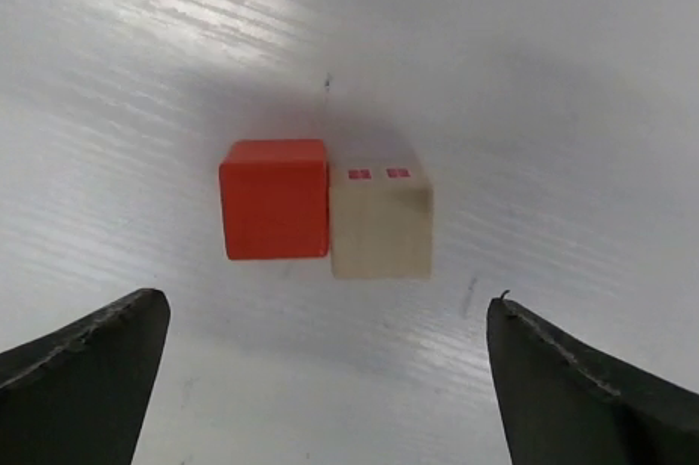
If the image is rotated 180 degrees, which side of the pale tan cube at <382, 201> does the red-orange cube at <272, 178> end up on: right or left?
right
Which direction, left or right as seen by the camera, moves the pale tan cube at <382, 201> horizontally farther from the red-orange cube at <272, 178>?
right
